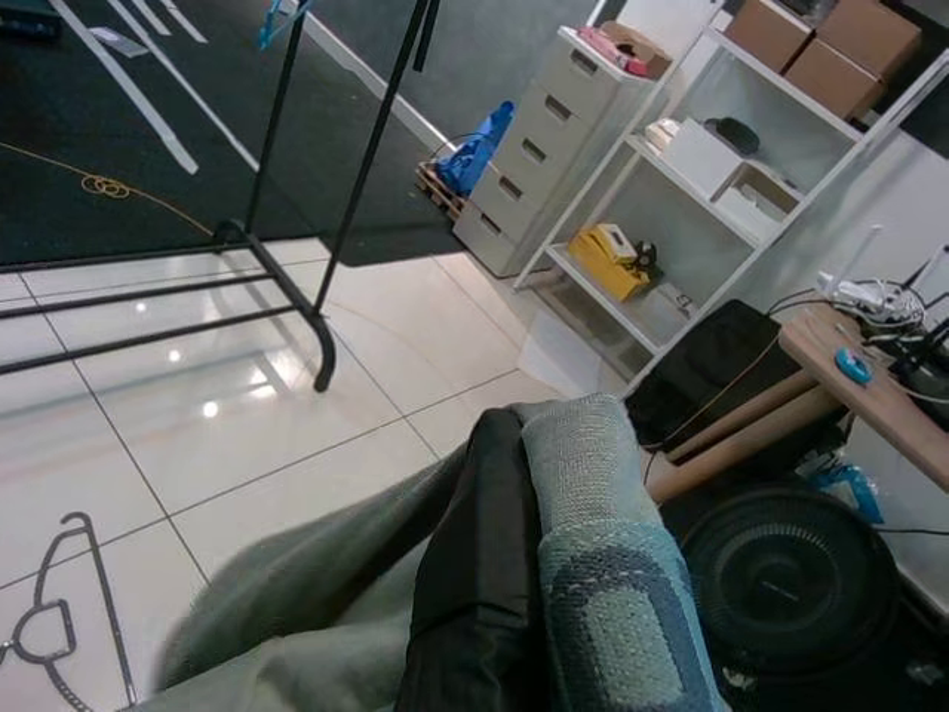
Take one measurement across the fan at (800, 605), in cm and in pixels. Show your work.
Real span ≈ 32.0 cm
Endpoints: (771, 488), (818, 675)
Span in pixels = √((818 - 771)² + (675 - 488)²) = 193 px
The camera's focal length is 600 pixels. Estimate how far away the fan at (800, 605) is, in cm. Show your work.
Distance = focal length · real span / span in pixels = 600 · 32.0 / 193 = 99.5 cm
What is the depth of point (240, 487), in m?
1.06
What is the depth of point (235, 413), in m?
1.15
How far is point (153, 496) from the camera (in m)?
0.97
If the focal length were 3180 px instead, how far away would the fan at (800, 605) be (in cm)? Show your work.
Distance = focal length · real span / span in pixels = 3180 · 32.0 / 193 = 527.3 cm
